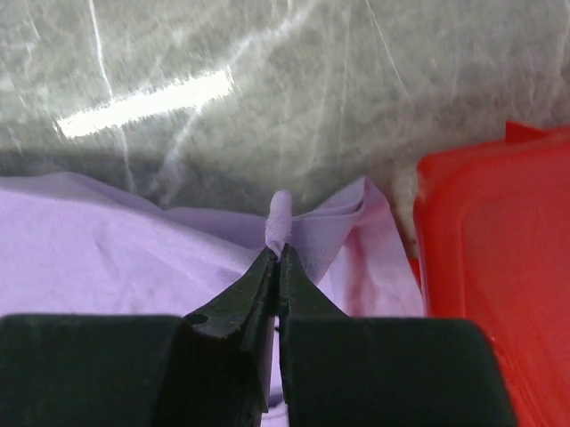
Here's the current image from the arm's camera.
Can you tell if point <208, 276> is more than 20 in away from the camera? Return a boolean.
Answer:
false
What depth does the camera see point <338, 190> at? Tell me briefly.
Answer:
Point <338, 190> lies at roughly 7.8 in from the camera.
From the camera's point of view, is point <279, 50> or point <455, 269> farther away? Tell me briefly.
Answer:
Between point <455, 269> and point <279, 50>, the greater distance from the camera belongs to point <279, 50>.
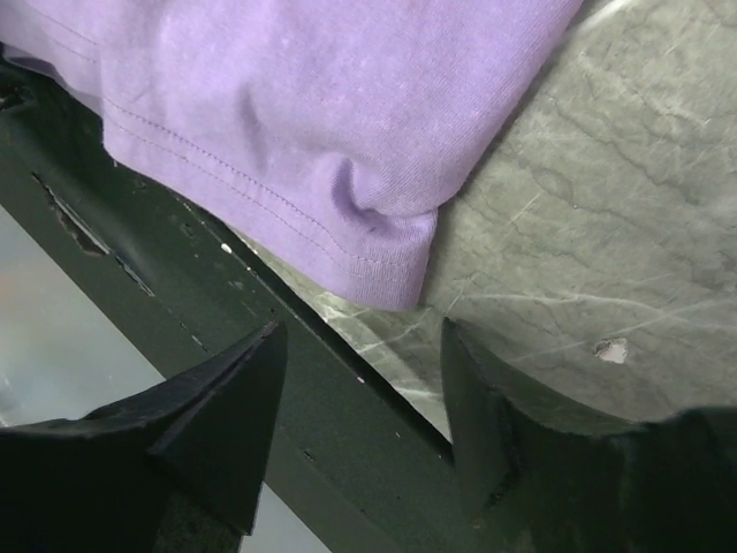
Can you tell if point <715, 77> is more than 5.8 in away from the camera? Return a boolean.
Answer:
false
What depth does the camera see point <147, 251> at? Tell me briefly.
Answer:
Point <147, 251> lies at roughly 8.7 in from the camera.
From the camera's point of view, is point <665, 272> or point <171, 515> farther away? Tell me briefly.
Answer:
Between point <171, 515> and point <665, 272>, the greater distance from the camera belongs to point <665, 272>.
